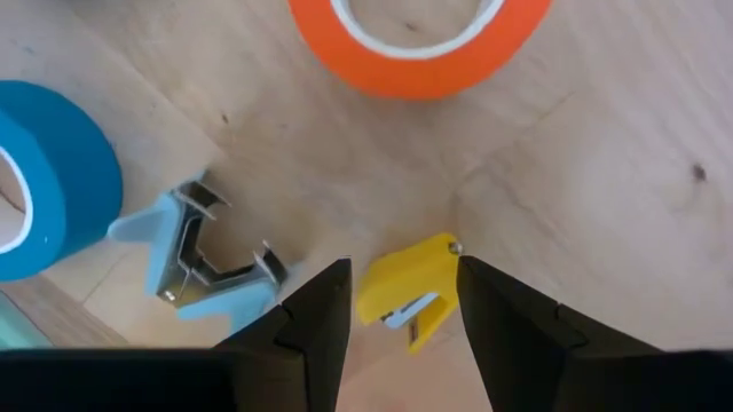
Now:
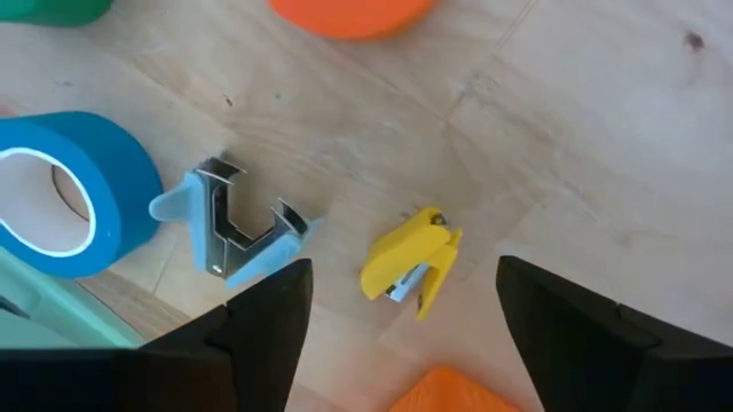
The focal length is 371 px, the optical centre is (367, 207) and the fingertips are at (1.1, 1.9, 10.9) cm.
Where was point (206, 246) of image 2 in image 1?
[164, 272]
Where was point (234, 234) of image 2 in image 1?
[199, 263]
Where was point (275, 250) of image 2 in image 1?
[245, 295]
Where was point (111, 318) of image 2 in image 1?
[20, 322]
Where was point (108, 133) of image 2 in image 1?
[70, 120]
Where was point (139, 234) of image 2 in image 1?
[84, 240]
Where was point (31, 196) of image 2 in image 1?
out of view
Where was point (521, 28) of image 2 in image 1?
[548, 121]
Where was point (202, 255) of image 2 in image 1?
[156, 279]
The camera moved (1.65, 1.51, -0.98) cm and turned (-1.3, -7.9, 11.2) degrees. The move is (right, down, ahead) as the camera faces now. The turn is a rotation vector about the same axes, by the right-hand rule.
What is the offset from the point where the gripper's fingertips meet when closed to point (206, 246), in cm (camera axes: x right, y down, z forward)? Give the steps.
In image 1: (164, 272)
Lens distortion: small
Without the rotation = (164, 272) rotated by (1.3, 7.9, -11.2) degrees = (241, 291)
Disparity in y = 291 − 246 = 45 px
Pixels from centre = 291 − 207 = 84 px
Depth = (focal length × move down − pixels from centre × move ahead) / disparity = (371 × 1.51 − 84 × (-0.98)) / 45 = (560.21 − (-82.32)) / 45 = 642.53 / 45 = 14.3 cm
Right of the camera = (x − centre x) × depth / focal length = (206 − 367) × 14.3 / 371 = -6.2 cm
Down from the camera = (y − centre y) × depth / focal length = (246 − 207) × 14.3 / 371 = 1.5 cm
Offset = (right, down, depth) − fingertips = (-6.2, 1.5, 14.3) − (1.1, 1.9, 10.9) = (-7.3, -0.4, 3.4) cm
Between the fingers? no
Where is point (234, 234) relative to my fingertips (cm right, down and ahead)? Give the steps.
In image 1: (199, 263)
Lens distortion: small
Without the rotation = (199, 263) rotated by (1.3, 7.9, -11.2) degrees = (270, 277)
Disparity in y = 277 − 234 = 43 px
Pixels from centre = 277 − 207 = 70 px
Depth = (focal length × move down − pixels from centre × move ahead) / disparity = (371 × 1.51 − 70 × (-0.98)) / 43 = (560.21 − (-68.6)) / 43 = 628.81 / 43 = 14.6 cm
Right of the camera = (x − centre x) × depth / focal length = (234 − 367) × 14.6 / 371 = -5.2 cm
Down from the camera = (y − centre y) × depth / focal length = (234 − 207) × 14.6 / 371 = 1.1 cm
Offset = (right, down, depth) − fingertips = (-5.2, 1.1, 14.6) − (1.1, 1.9, 10.9) = (-6.3, -0.8, 3.7) cm
Between the fingers? no
